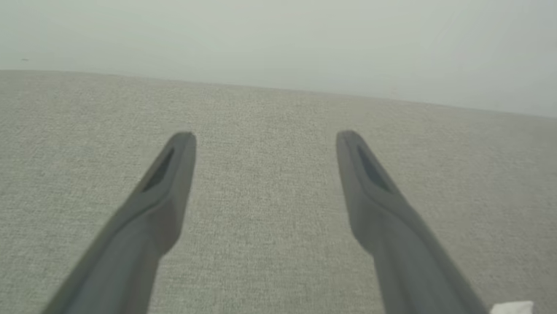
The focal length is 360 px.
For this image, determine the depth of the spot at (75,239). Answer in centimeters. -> 22.6
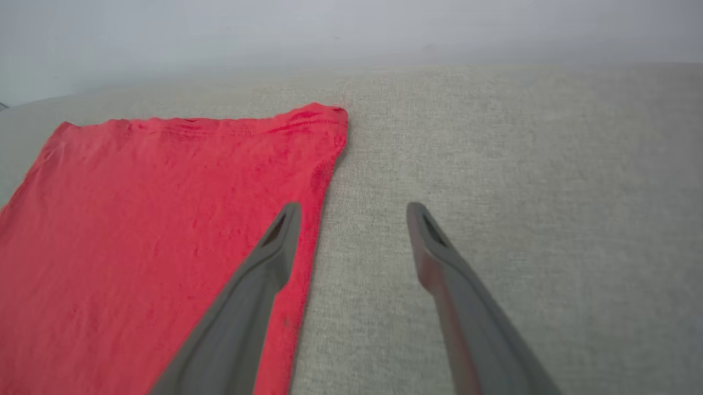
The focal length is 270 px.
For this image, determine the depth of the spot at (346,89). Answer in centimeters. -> 24.1
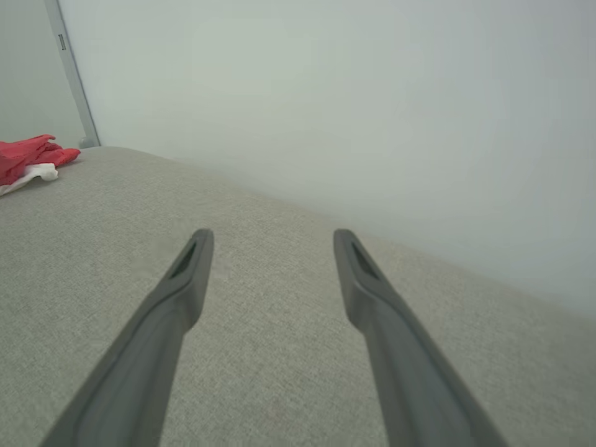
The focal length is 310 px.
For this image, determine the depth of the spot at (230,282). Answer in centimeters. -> 25.3
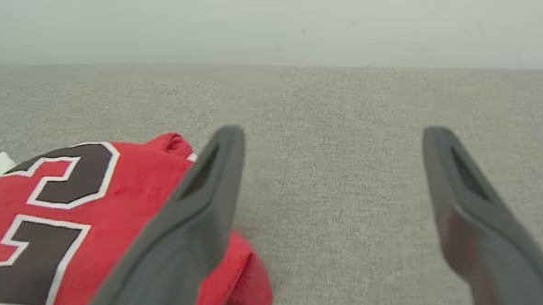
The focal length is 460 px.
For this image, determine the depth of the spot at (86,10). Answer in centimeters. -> 63.3
